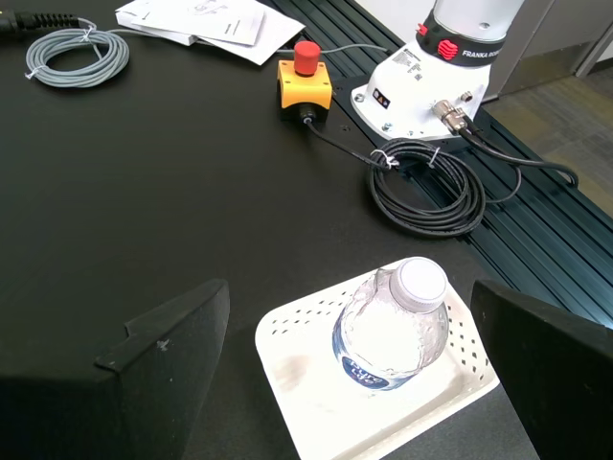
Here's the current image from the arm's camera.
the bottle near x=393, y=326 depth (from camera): 207 millimeters
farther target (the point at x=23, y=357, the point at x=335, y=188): The point at x=335, y=188
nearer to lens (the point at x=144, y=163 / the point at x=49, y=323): The point at x=49, y=323
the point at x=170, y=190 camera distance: 452 millimeters
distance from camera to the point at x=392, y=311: 204 millimeters
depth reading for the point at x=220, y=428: 310 millimeters
